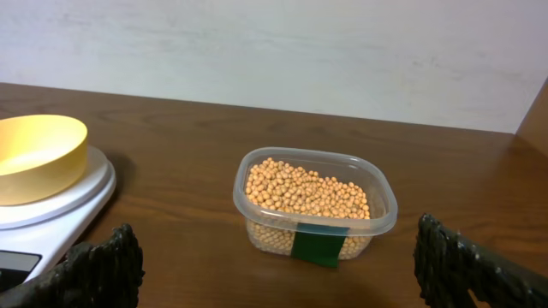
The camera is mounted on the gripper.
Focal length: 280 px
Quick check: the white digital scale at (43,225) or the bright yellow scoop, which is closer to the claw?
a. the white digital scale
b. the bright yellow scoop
a
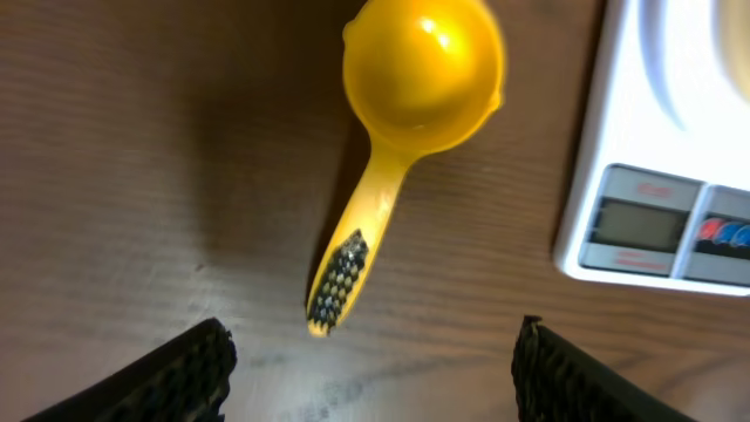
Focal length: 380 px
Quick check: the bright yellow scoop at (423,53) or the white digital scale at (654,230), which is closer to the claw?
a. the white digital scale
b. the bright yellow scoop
b
